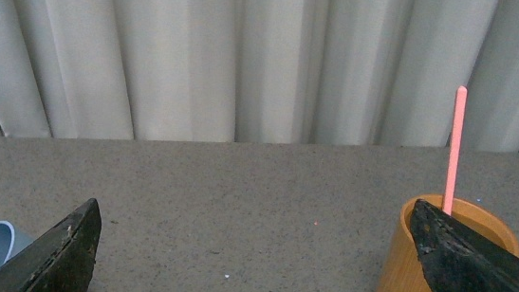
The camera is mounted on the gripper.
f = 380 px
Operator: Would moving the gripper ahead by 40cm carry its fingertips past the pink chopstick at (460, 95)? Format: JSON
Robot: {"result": true}
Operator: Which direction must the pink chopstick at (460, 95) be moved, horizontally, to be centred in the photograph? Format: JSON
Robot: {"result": "left"}
